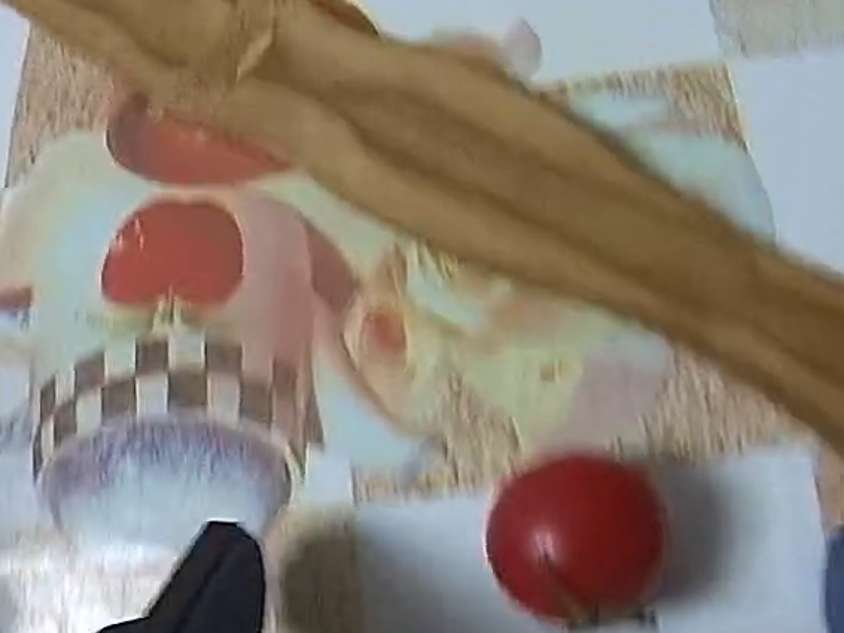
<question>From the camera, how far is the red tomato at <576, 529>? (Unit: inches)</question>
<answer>About 4.2 in.</answer>
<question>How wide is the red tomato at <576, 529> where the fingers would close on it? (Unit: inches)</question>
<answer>About 0.9 in.</answer>
